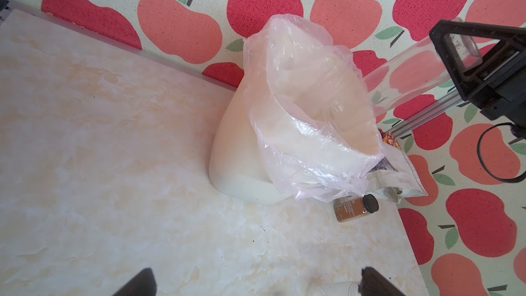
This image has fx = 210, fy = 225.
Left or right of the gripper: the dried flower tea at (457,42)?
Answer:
right
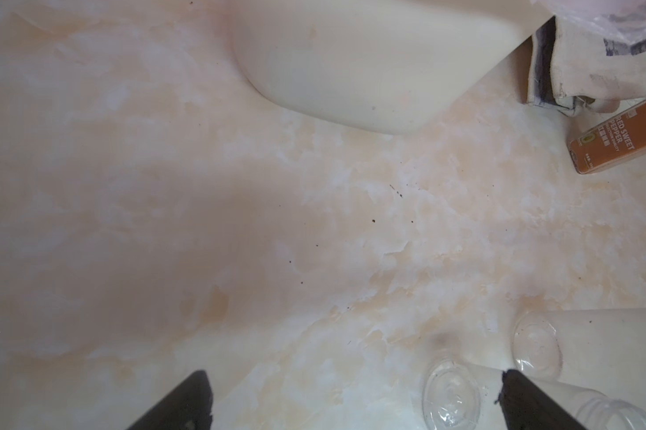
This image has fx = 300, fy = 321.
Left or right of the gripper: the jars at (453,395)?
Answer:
right
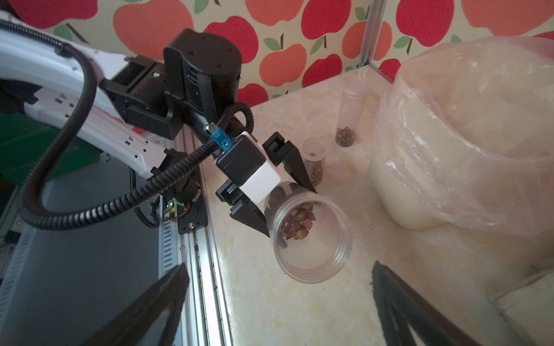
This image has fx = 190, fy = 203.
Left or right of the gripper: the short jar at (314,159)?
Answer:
right
